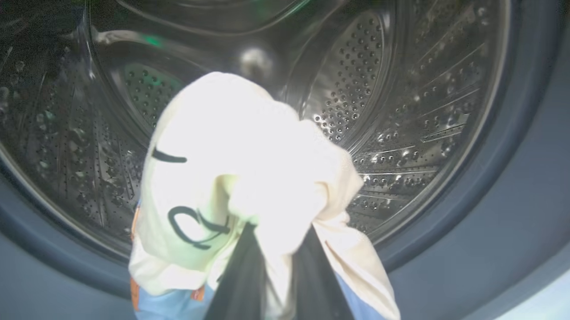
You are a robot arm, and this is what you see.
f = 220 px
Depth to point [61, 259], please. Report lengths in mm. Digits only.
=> 149
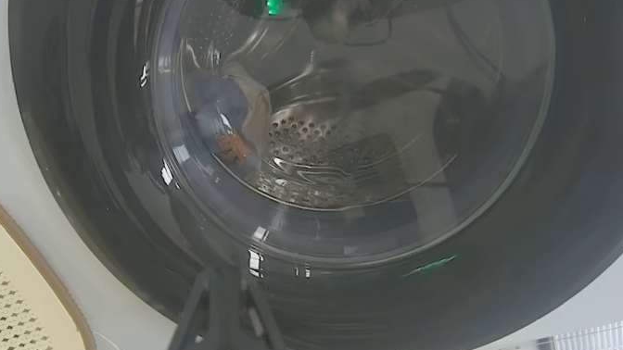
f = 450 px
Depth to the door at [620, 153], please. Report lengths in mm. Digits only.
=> 344
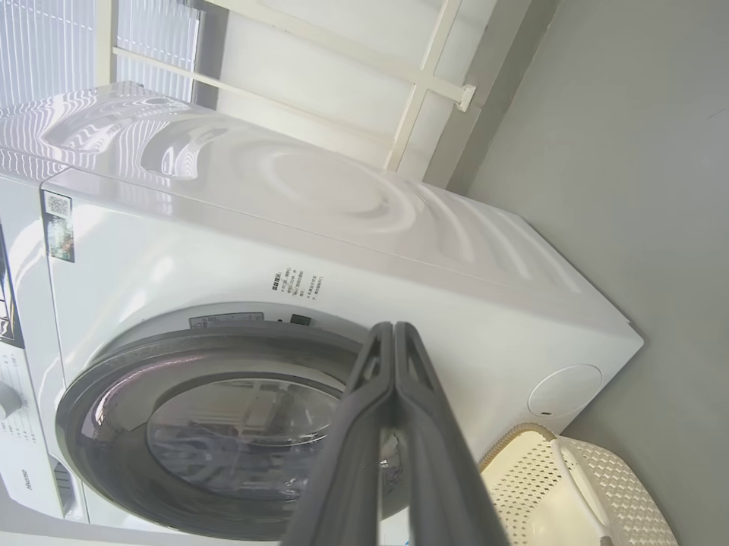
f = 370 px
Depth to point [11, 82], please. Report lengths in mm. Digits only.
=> 1188
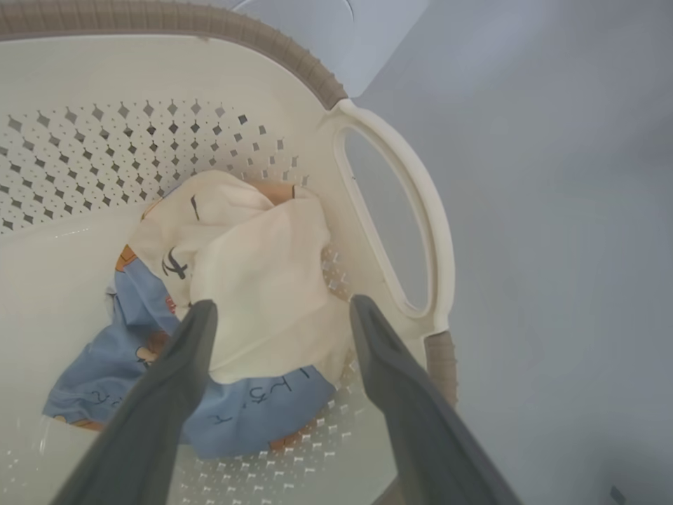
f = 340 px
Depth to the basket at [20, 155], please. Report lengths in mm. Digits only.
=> 167
